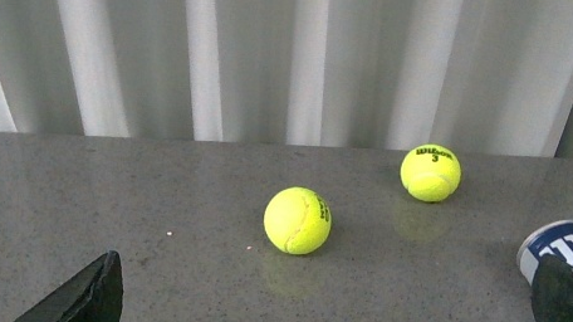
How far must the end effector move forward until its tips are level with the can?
241 millimeters.

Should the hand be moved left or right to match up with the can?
Right.

